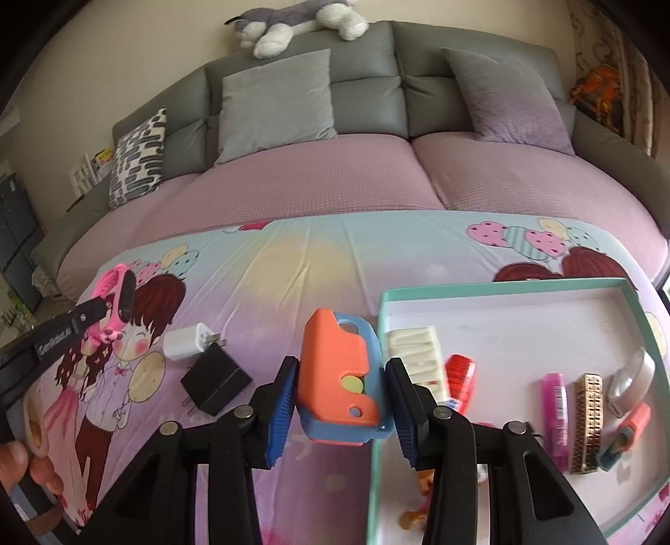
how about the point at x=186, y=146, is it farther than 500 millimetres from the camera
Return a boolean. true
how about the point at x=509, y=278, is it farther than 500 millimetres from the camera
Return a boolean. false
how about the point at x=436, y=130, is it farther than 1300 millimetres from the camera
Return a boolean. false
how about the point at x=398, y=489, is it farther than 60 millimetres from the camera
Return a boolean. true
